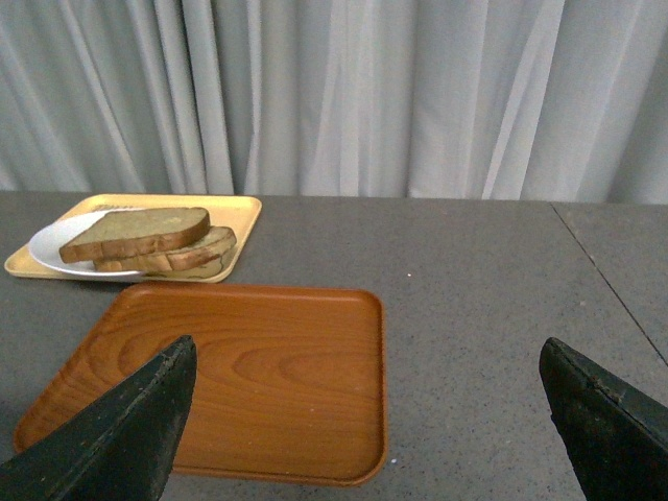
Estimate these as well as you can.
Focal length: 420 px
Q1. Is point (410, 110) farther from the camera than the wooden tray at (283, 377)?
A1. Yes

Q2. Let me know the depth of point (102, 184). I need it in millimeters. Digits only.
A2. 762

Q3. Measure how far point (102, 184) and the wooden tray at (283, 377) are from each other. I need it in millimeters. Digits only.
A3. 584

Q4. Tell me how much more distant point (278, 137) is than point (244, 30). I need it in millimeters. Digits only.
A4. 94

